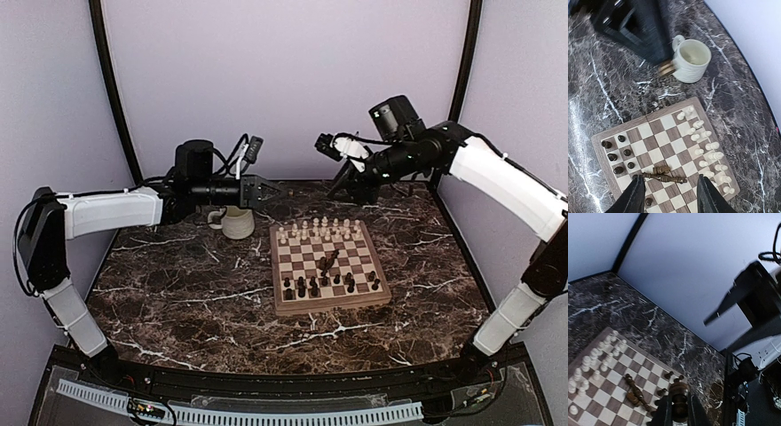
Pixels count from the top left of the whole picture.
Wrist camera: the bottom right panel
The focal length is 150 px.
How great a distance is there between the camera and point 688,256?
2.099ft

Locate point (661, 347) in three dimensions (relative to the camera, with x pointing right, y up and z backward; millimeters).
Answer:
(-44, -97, -521)

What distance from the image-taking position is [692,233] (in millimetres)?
592

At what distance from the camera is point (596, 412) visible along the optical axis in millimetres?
234

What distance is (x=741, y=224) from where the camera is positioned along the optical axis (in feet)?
1.690

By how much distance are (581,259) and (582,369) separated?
0.428m

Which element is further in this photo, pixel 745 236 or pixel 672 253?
pixel 672 253

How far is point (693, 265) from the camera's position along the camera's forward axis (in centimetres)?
65.0

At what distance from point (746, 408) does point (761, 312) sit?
0.536 m

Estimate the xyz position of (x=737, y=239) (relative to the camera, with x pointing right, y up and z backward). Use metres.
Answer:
(0.268, 0.339, -0.549)

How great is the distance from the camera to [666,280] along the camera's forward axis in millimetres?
715

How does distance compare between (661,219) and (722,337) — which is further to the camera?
(722,337)

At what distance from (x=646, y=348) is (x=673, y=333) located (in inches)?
6.69

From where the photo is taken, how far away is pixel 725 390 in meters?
0.527

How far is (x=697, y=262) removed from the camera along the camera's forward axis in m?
0.639

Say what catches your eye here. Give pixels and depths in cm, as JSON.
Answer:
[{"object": "single dark chessman", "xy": [680, 403], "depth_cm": 7.9}]

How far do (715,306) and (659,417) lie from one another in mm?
676

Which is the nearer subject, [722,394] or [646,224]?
[722,394]
